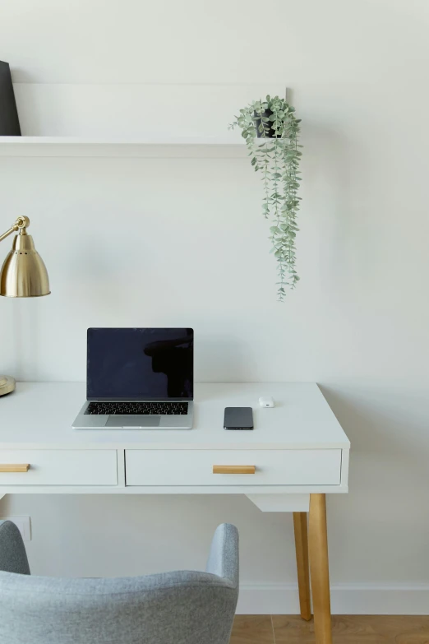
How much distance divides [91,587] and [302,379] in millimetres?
1236

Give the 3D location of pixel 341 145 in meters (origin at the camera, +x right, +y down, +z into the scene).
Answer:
(0.39, -0.55, 1.93)

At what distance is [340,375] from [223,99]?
0.96 m

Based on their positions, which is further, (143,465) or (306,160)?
(306,160)

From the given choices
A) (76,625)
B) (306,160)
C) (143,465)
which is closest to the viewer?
(76,625)

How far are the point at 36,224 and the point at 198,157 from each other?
557mm

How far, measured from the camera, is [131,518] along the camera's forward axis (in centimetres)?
217

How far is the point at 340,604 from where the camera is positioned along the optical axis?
87.2 inches

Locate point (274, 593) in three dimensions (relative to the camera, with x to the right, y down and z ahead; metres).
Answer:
(0.21, 0.96, 2.21)

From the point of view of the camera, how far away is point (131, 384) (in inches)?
74.4

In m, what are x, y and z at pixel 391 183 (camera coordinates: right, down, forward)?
(0.56, -0.44, 1.96)

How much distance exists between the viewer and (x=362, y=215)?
1979 millimetres

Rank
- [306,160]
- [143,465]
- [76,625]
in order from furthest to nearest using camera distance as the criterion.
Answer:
[306,160] > [143,465] > [76,625]

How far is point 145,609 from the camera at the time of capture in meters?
0.99

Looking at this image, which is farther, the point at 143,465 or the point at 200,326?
the point at 200,326

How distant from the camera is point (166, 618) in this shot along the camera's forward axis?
1012 millimetres

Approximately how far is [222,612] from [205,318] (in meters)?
1.08

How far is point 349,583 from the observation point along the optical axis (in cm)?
222

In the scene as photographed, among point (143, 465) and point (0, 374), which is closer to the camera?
point (143, 465)

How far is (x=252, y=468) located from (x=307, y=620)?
895 millimetres

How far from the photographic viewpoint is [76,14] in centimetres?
186

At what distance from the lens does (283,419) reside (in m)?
1.75

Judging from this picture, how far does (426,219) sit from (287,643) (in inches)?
57.5
